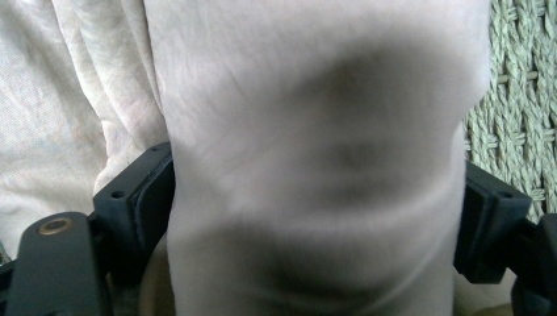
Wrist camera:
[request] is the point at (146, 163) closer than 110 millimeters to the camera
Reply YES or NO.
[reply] YES.
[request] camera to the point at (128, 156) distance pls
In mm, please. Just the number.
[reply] 102
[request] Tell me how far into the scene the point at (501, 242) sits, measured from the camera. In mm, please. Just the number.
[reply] 71
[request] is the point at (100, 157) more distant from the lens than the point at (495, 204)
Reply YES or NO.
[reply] YES.
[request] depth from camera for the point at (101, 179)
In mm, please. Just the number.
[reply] 103
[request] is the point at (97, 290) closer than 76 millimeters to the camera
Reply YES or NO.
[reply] YES.
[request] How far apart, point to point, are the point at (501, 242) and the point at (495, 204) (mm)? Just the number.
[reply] 11
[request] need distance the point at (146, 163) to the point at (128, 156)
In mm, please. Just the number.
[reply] 23
